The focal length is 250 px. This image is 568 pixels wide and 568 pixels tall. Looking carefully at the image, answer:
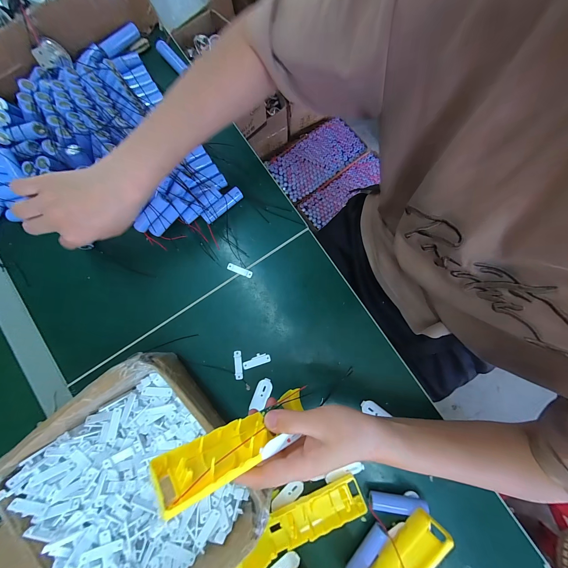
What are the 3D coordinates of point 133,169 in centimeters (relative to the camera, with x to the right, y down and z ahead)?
(-14.6, -11.2, 24.3)

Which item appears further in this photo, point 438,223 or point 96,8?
point 96,8

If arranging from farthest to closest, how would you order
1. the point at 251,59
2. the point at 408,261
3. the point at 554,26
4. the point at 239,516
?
the point at 408,261
the point at 239,516
the point at 251,59
the point at 554,26

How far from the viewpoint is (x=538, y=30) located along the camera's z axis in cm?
12.4

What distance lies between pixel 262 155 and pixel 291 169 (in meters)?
0.148

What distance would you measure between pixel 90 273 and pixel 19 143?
0.184 metres

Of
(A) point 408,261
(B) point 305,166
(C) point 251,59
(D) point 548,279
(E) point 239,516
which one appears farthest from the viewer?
(B) point 305,166

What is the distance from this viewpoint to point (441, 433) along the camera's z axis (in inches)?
10.18

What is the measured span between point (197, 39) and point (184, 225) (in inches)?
25.80

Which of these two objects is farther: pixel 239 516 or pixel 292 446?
pixel 239 516

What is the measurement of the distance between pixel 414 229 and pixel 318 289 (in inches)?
5.59

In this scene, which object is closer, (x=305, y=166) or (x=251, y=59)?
(x=251, y=59)

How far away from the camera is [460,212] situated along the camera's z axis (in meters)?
0.231

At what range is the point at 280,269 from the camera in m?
0.358

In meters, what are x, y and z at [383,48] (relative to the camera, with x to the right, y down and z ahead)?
(0.075, -0.177, 0.188)

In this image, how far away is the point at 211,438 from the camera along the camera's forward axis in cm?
21.9

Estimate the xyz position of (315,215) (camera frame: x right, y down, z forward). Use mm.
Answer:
(132, -290, 1053)

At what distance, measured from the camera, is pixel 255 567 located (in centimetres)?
28.8

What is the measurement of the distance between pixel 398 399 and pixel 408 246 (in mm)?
226

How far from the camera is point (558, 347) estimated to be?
0.213 metres

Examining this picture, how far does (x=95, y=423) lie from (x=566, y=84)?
1.610 ft

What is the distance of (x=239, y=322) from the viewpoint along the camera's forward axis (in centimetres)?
35.0

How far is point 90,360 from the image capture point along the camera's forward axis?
342 millimetres
